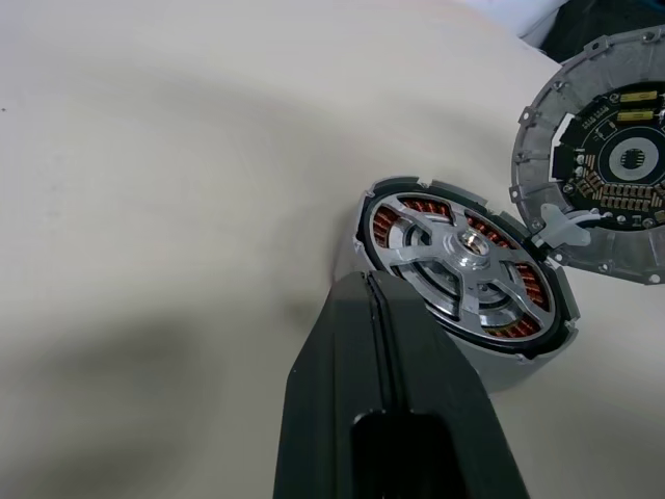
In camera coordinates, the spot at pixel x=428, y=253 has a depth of 15.4 centimetres.
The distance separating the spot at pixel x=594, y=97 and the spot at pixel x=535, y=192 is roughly 4.1 centimetres.
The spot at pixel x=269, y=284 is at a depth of 15.5 centimetres.
